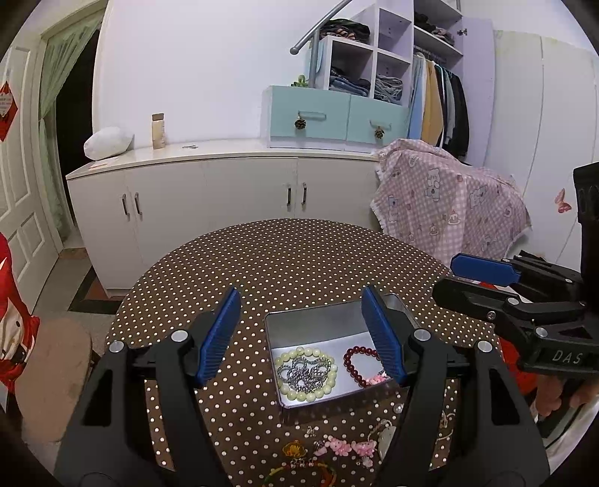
(1) Which object has the greater depth, the silver metal tin at pixel (318, 322) or the spot at pixel (191, 67)? Answer in a sentence.
Solution: That's the spot at pixel (191, 67).
(2) what is distance of the brown polka-dot table at pixel (300, 258) to the camera
I need it in cm. Roughly is fine. Answer in a sentence.
Solution: I'd say 39 centimeters.
(3) How much extra distance from the camera does the white cabinet at pixel (225, 187) have compared with the small pink charm at pixel (376, 378) (cm)? Roughly is fine. Tell me briefly.
Solution: 71 centimeters.
(4) In the actual world, the brown polka-dot table at pixel (300, 258) is how far from the spot at pixel (163, 226) (cm)? Roughly is fine. Answer in a sentence.
Solution: My estimate is 80 centimeters.
(5) Figure out whether the pink checked cloth at pixel (446, 202) or the spot at pixel (386, 398) is nearer the camera. Tell me briefly.
Solution: Looks like the spot at pixel (386, 398).
(6) Camera-to-spot at pixel (287, 236) range (cm)? Roughly is fine. Tell me briefly.
Solution: 45 centimeters, roughly.
